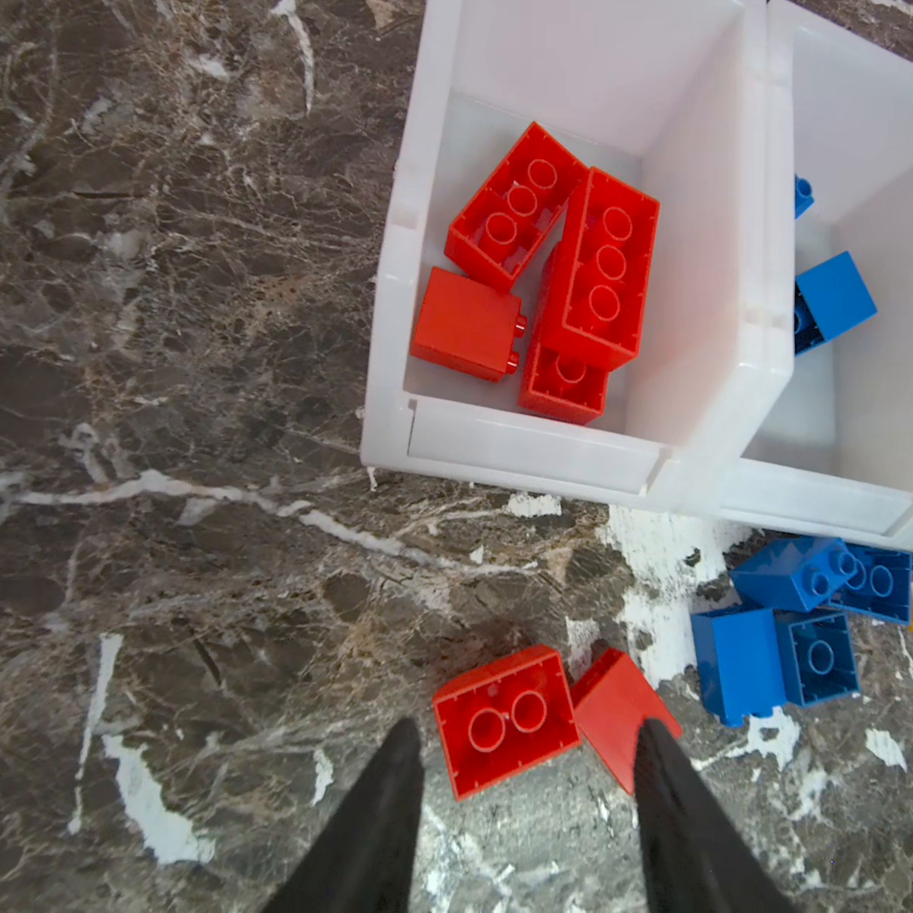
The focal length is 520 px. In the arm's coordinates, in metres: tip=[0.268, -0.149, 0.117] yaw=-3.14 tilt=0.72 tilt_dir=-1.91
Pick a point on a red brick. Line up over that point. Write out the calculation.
Red brick: at (501, 720)
Going straight down, the gripper lands at: (439, 657)
Offset right in the image ≈ 0.020 m
Offset up in the image ≈ -0.018 m
Image right, in the arm's axes = (cos(yaw), sin(yaw)) = (cos(-3.14), sin(-3.14)) = (-1.000, -0.002)
Image up, in the arm's axes = (-sin(yaw), cos(yaw)) = (0.002, -1.000)
Move = offset right * image right + offset up * image up = 0.020 * (-1.000, -0.002) + (-0.018) * (0.002, -1.000) = (-0.020, 0.018) m
Goal = tip + move = (0.268, -0.149) + (-0.020, 0.018) = (0.248, -0.131) m
Length of the move = sqrt((-0.020)^2 + 0.018^2) = 0.027 m
Already lined up (within 0.02 m)? 0.027 >= 0.02, so no
